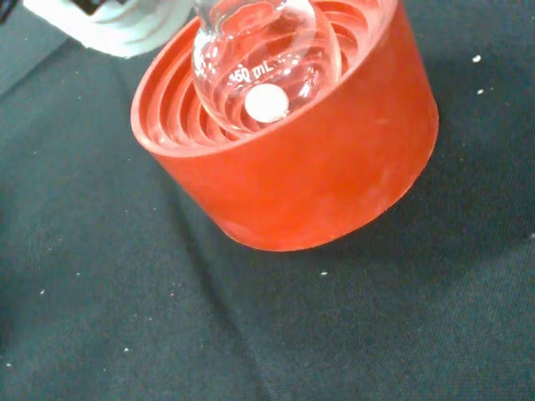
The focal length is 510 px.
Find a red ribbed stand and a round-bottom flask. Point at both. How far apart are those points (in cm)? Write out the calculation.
Red ribbed stand: pixel (290, 185), depth ≈ 14.3 cm
Round-bottom flask: pixel (266, 58), depth ≈ 15.9 cm
Gap across the image ≈ 4.1 cm
Depth gap = 15.9 - 14.3 = 1.6 cm
Straight-line distance = √(gap across the image² + depth gap²) = √(4.1² + 1.6²) = 4.4 cm
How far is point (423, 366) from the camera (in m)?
0.126
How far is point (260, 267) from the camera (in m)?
0.170
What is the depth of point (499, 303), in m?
0.127
